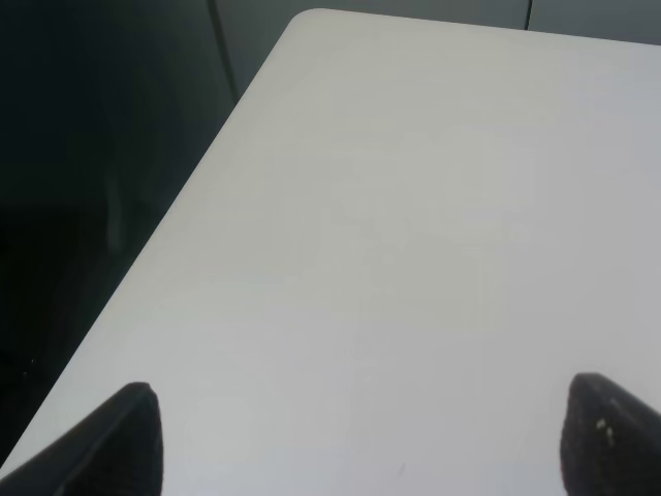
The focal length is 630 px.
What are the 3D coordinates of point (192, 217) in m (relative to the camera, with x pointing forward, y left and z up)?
(0.508, 0.111, 0.022)

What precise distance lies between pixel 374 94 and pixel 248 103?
12.0 cm

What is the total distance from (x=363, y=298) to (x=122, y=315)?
0.17m

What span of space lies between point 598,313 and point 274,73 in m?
0.38

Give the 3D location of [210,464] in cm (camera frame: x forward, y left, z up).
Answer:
(37.7, 7.1, -13.1)

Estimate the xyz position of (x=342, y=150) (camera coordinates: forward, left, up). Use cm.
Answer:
(54.7, -1.1, 8.2)

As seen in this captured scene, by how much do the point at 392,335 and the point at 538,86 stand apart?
0.30m

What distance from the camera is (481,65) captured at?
612 millimetres

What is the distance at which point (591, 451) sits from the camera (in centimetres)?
10.5

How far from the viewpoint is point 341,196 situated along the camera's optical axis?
512 mm

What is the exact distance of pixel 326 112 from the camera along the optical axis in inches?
22.92

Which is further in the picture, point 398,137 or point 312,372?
point 398,137

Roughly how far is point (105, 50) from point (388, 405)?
2.311 feet

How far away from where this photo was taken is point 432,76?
60.5 centimetres

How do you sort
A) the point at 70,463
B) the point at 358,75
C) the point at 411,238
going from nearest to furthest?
the point at 70,463 < the point at 411,238 < the point at 358,75

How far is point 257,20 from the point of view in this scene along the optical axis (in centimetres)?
89.6

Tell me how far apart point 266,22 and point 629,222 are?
0.60 m

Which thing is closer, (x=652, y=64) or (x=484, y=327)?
(x=484, y=327)

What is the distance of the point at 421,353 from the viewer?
0.41 meters

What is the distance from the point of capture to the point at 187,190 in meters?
0.53

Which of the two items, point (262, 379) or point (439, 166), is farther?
point (439, 166)

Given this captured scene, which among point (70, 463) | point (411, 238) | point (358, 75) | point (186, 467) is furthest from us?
point (358, 75)

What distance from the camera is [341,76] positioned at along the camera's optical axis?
615 mm
